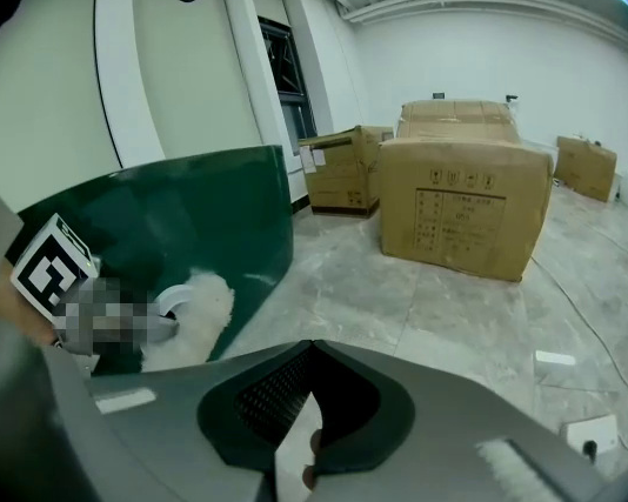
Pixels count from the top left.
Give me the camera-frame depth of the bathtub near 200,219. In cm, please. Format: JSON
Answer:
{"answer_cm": 34.9}
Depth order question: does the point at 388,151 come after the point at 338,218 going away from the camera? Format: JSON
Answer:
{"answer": false}
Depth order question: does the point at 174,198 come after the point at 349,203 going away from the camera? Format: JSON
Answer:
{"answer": false}
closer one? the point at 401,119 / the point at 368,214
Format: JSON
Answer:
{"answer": "point at 401,119"}
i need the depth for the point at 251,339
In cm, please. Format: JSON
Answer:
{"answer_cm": 51.5}
